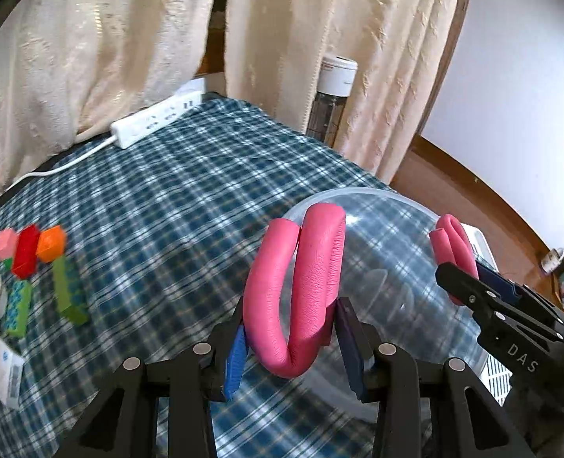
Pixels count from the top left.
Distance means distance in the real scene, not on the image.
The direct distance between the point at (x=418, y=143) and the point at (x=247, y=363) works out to two hundred sixty-one centimetres.
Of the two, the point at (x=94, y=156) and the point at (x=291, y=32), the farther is the point at (x=291, y=32).
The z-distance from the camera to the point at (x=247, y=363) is fifteen centimetres.
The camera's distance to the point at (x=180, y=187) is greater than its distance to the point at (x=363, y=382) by twenty-one centimetres.
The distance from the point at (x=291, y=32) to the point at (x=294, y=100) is seventeen centimetres.
